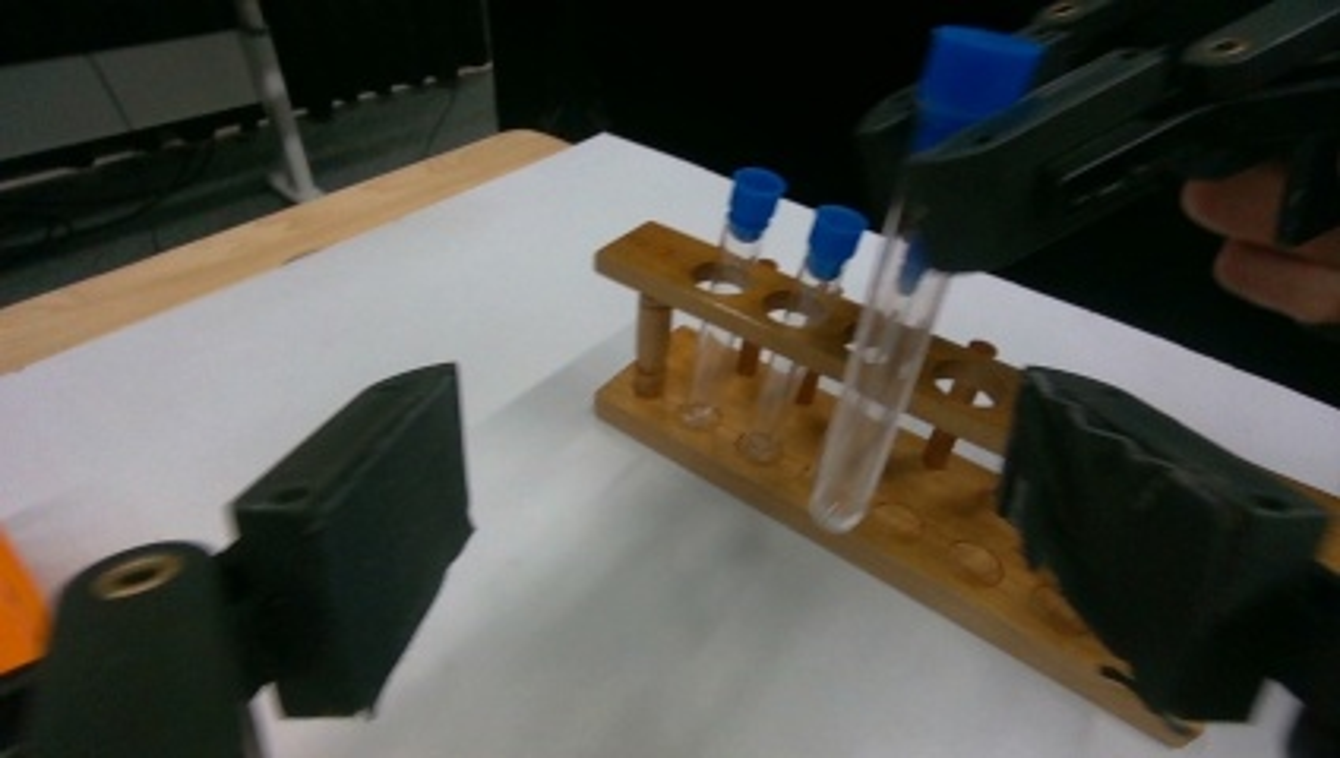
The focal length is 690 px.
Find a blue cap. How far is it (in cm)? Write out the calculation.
Position in the image: (839, 225)
Endpoints: (813, 274), (846, 209)
Apparent size = sqrt((846 - 813)^2 + (274 - 209)^2) = 73 px
Actual size: about 2.2 cm
Depth = focal length * actual size / apparent size = 690 * 2.2 / 73 = 20.8 cm
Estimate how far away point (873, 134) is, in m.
0.123
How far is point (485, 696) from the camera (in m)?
0.214
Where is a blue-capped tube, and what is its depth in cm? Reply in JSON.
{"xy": [974, 83], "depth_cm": 11.0}
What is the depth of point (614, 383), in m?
0.308
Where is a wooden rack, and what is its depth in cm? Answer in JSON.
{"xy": [933, 541], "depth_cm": 25.3}
